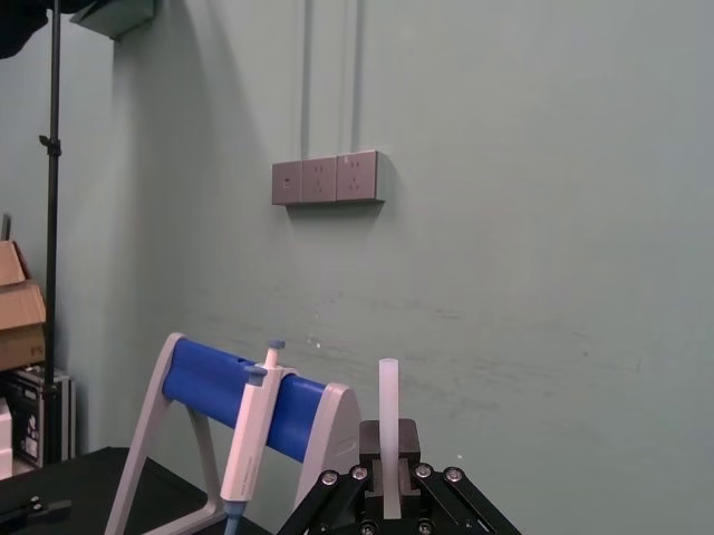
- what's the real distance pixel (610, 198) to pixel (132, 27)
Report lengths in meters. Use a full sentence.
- The vector from pixel (610, 198) to pixel (132, 27) has a length of 1.419m.
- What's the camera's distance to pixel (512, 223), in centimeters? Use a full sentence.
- In camera coordinates, pixel (512, 223) has a depth of 67.3cm.
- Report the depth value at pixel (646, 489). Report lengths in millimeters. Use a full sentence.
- The distance between the lens and pixel (646, 489) is 573mm.
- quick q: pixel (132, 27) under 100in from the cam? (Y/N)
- Y
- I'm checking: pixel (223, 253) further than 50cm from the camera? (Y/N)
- Y
